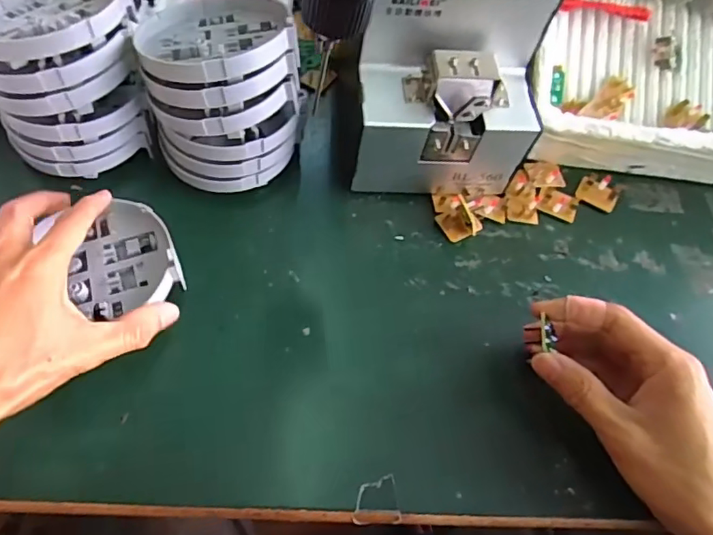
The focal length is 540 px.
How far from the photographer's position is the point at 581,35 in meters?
0.47

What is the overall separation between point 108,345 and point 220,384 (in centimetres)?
8.5

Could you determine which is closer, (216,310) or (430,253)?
(216,310)

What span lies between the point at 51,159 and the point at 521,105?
33.4 cm

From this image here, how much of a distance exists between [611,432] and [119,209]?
338mm

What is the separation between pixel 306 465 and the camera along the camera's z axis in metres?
0.34

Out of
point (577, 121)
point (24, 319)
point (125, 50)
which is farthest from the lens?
point (577, 121)

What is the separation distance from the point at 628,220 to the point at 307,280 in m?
0.27

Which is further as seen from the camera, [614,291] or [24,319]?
[614,291]

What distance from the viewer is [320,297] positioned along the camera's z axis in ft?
1.24

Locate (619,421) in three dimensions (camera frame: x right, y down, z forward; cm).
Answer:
(14.2, 8.3, 30.7)

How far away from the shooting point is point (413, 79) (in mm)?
378

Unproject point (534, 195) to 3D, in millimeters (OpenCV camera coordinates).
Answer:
(140, -58, 436)

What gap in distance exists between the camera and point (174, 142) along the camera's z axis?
370 millimetres

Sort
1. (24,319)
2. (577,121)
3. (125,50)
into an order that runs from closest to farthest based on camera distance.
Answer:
(24,319) → (125,50) → (577,121)

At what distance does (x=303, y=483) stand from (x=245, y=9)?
333 mm

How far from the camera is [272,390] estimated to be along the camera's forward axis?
356 mm

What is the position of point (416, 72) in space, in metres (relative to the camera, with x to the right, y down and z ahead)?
(0.041, -0.137, 0.375)

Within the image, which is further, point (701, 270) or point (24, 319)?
point (701, 270)

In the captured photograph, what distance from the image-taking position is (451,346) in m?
0.37

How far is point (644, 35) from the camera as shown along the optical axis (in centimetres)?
46.9

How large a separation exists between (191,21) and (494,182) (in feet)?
0.84

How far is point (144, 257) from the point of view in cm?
34.9
